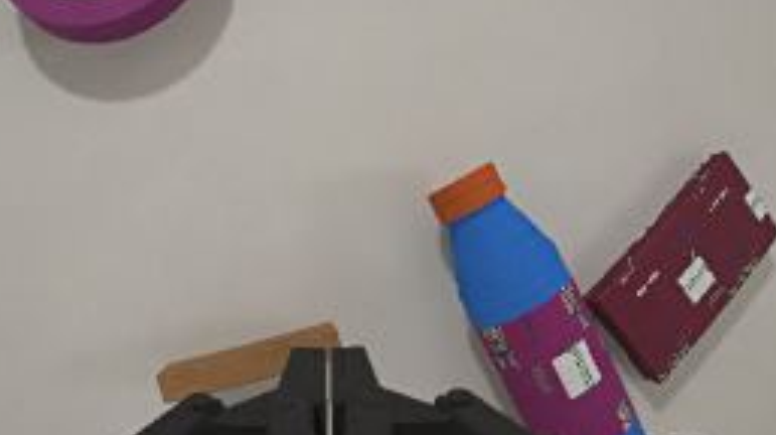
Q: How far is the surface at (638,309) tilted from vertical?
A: approx. 90°
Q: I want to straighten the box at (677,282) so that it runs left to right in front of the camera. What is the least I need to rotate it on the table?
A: approx. 41°
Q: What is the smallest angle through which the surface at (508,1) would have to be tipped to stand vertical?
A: approx. 90°
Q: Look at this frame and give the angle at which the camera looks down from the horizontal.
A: approx. 80°
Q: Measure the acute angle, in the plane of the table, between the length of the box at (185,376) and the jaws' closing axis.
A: approx. 15°
